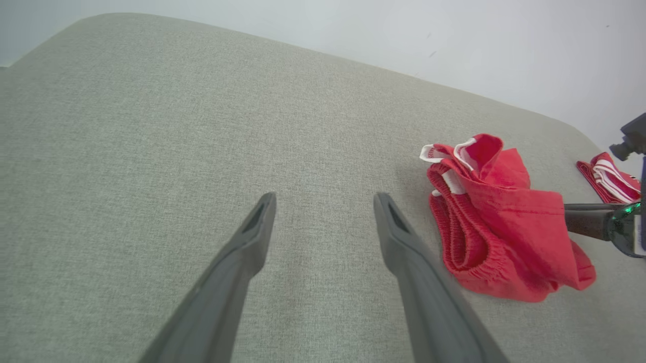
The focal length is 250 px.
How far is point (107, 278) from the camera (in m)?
0.155
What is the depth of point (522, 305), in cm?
22.2
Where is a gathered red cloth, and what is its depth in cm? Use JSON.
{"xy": [512, 256], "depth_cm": 18.7}
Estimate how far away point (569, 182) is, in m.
0.353
